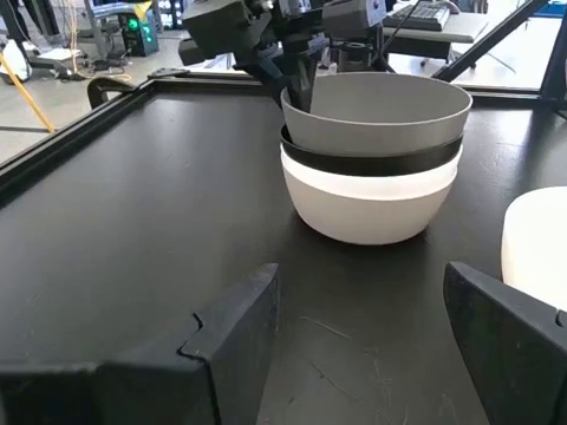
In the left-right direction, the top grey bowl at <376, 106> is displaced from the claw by 3.8 cm to the right.
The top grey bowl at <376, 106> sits 40.0 cm from the camera.
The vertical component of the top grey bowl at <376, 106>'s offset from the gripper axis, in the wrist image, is 2.7 cm up.
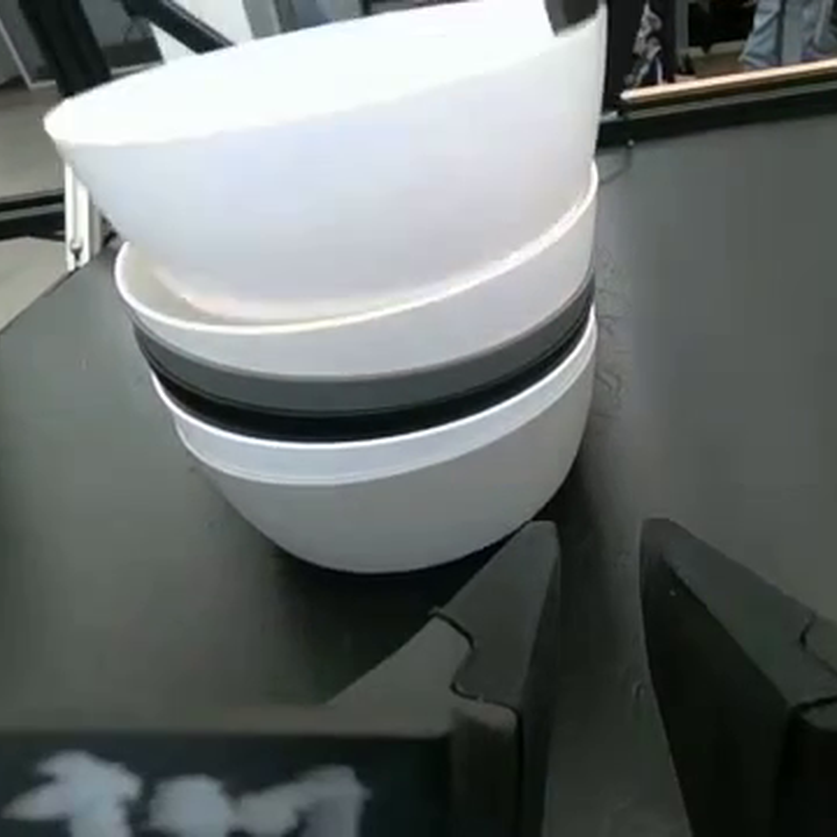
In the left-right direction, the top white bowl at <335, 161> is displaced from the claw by 5.0 cm to the left.
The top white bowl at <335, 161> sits 15.5 cm from the camera.
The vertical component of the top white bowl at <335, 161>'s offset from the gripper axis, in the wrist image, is 5.2 cm up.
